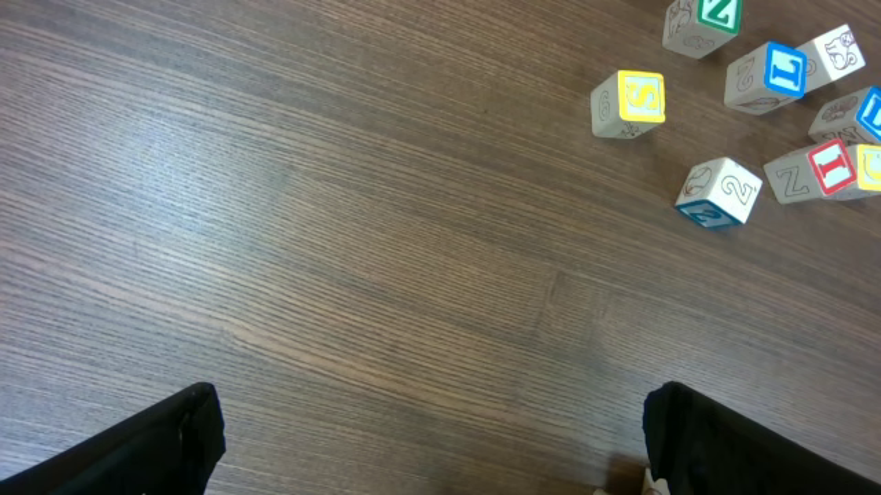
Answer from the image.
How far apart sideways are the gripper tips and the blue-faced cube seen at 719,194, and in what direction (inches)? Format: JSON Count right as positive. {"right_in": 6.4}
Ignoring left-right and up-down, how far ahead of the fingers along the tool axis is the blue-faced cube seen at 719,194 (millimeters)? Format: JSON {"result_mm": 177}
